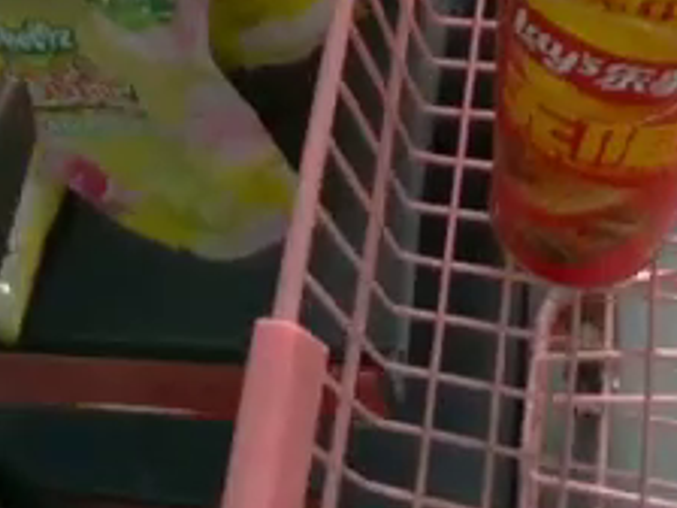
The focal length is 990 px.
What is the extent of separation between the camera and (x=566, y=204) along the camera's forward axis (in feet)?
0.968

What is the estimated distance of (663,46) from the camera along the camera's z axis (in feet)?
0.661

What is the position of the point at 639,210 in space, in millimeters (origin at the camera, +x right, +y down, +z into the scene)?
(89, -13, 293)

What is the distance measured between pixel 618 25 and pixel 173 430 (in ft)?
2.665

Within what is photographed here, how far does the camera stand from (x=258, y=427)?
10.18 inches

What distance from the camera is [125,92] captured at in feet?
1.318

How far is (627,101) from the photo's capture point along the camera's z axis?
227mm

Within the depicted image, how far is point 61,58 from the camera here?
0.404 m

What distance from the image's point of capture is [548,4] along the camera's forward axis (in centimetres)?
20.5

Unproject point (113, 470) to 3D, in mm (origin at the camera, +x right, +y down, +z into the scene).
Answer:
(-214, 203, 964)

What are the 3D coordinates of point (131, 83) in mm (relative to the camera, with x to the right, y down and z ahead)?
(-84, -69, 394)

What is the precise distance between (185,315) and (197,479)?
448 mm

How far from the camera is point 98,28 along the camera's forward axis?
1.253ft

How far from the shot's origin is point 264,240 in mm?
506
